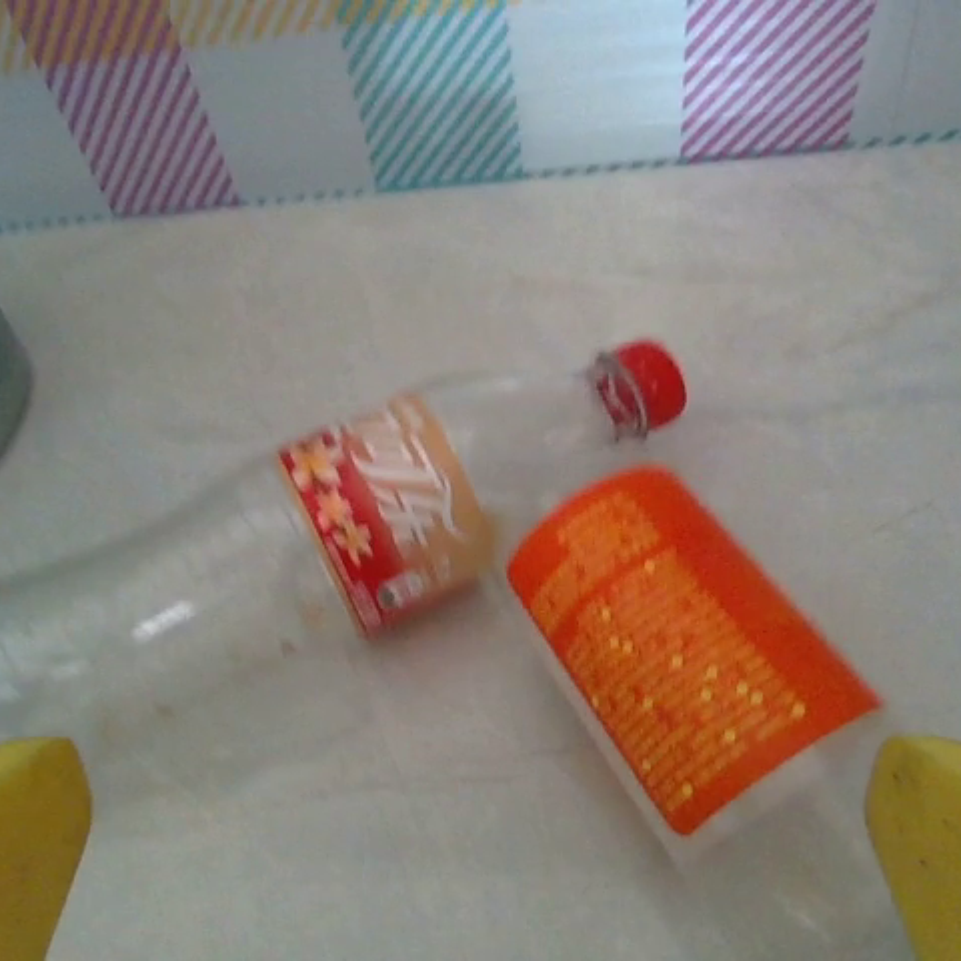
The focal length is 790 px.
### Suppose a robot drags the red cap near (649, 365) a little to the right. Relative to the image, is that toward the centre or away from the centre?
Away from the centre

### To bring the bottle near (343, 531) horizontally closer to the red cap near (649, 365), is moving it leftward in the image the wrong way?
Yes

